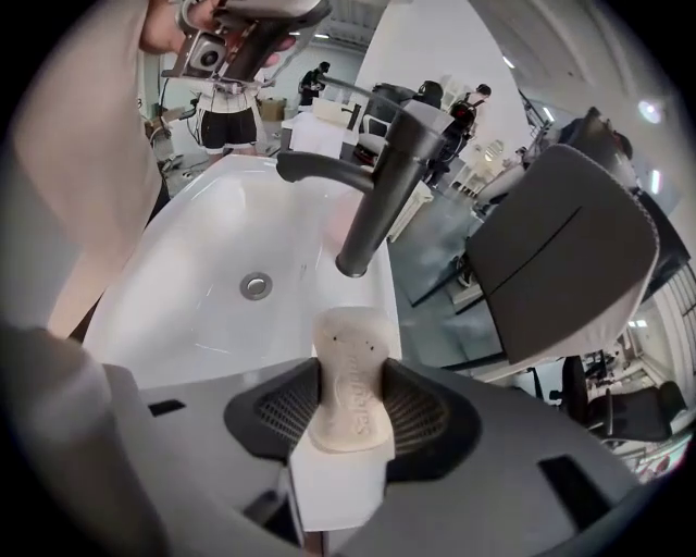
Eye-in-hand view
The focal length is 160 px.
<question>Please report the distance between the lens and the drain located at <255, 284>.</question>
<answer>Roughly 280 millimeters.</answer>
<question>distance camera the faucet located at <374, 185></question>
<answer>Roughly 130 millimeters.</answer>
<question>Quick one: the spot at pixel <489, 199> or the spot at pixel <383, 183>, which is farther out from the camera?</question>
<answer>The spot at pixel <489, 199>.</answer>
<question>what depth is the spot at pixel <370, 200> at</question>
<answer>Roughly 142 millimeters.</answer>
